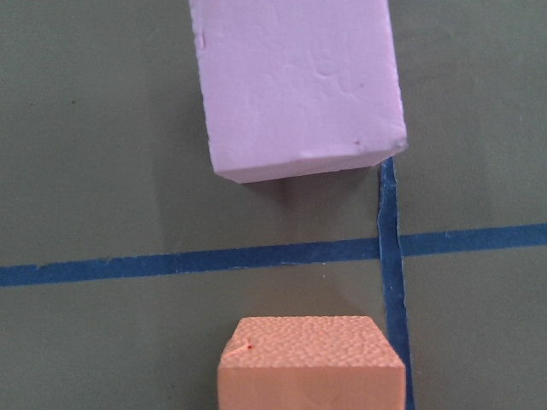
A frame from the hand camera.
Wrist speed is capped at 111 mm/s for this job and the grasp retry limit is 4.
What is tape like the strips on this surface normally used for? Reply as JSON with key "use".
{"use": "sticking to surfaces to mark lines or mask areas"}

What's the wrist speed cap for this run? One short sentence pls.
The wrist speed cap is 111 mm/s.

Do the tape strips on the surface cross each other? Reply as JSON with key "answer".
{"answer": "yes"}

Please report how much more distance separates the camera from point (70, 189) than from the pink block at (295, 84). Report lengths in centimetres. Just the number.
6.1

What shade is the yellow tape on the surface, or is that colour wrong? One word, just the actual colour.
Blue

